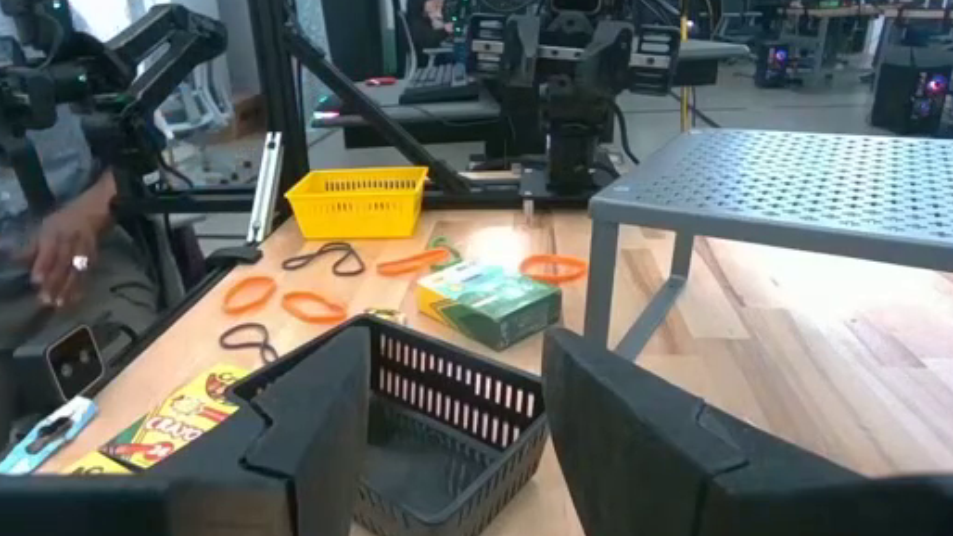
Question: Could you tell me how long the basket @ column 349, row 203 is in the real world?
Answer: I'd say 0.148 m.

